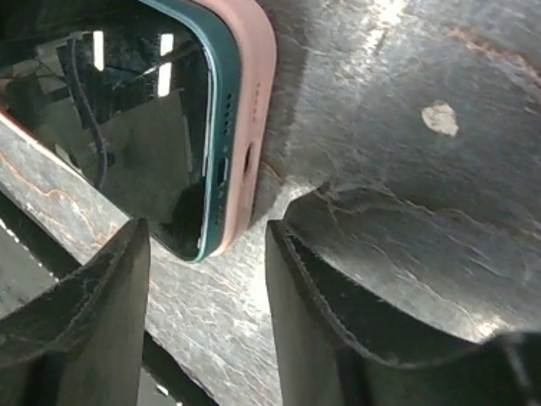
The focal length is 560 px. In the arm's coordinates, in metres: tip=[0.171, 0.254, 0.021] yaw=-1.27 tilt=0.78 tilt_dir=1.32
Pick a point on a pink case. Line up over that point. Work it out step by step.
Pink case: pixel (243, 16)
Going straight down, the gripper lands at: (209, 233)
Offset right in the image ≈ 0.007 m
Offset up in the image ≈ 0.057 m
Image right, in the arm's axes = (cos(yaw), sin(yaw)) = (cos(-1.27), sin(-1.27)) = (0.296, -0.955)
Image up, in the arm's axes = (-sin(yaw), cos(yaw)) = (0.955, 0.296)
Move = offset right · image right + offset up · image up = 0.007 · (0.296, -0.955) + 0.057 · (0.955, 0.296) = (0.057, 0.010) m
Goal = tip + move = (0.171, 0.254) + (0.057, 0.010) = (0.228, 0.264) m
Distance to move = √(0.057² + 0.010²) = 0.058 m
Lined up before moving (within 0.02 m)? 0.058 ≥ 0.02, so no
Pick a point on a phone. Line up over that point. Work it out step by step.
Phone: pixel (131, 63)
Going straight down, the gripper lands at: (209, 233)
Offset right in the image ≈ -0.021 m
Offset up in the image ≈ 0.042 m
Image right, in the arm's axes = (cos(yaw), sin(yaw)) = (cos(-1.27), sin(-1.27)) = (0.296, -0.955)
Image up, in the arm's axes = (-sin(yaw), cos(yaw)) = (0.955, 0.296)
Move = offset right · image right + offset up · image up = -0.021 · (0.296, -0.955) + 0.042 · (0.955, 0.296) = (0.034, 0.032) m
Goal = tip + move = (0.171, 0.254) + (0.034, 0.032) = (0.205, 0.286) m
Distance to move = √(0.034² + 0.032²) = 0.047 m
Lined up before moving (within 0.02 m)? 0.047 ≥ 0.02, so no
